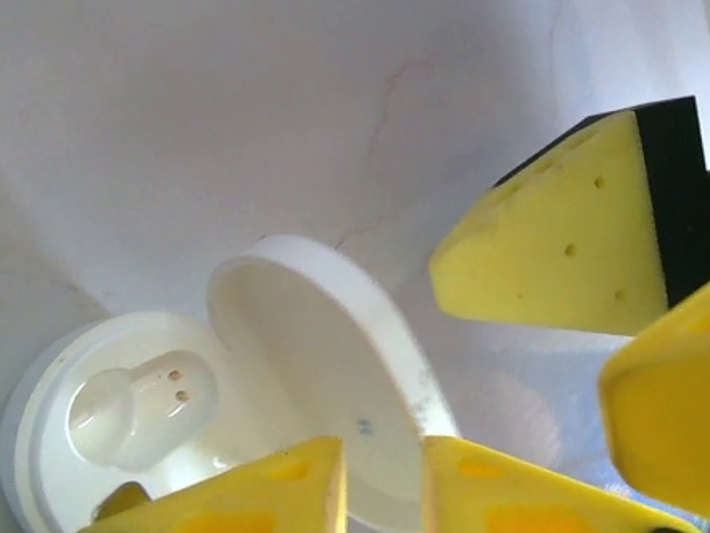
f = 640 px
Query: In this picture, how far from the camera is pixel (44,239)? Round it.
Result: Depth: 11 centimeters.
Query: How far does the camera sit from pixel (544,179)? Round it.
Result: It's about 14 centimeters away.
Query: Along the viewing direction, how far away is pixel (446,372)? Round it.
Result: That's 19 centimeters.
Query: What's the depth of pixel (232,144) in this frame? Round it.
Result: 14 centimeters.
Query: closest to cam between pixel (469,495) and pixel (345,107)?
Result: Pixel (469,495) is closer to the camera.
Query: Can you tell how far pixel (678,148) is from the camera? Round it.
Result: Maybe 15 centimeters.
